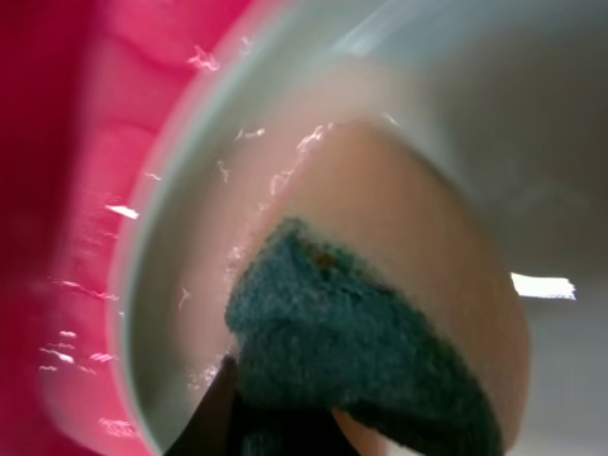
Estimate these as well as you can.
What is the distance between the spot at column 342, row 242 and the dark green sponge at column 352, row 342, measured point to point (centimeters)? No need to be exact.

About 2cm

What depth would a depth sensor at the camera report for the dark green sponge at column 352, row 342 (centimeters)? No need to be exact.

About 8cm

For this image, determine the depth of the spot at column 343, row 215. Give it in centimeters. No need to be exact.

About 8cm

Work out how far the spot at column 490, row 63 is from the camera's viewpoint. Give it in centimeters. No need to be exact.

About 7cm

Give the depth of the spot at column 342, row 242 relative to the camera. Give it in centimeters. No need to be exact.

About 8cm

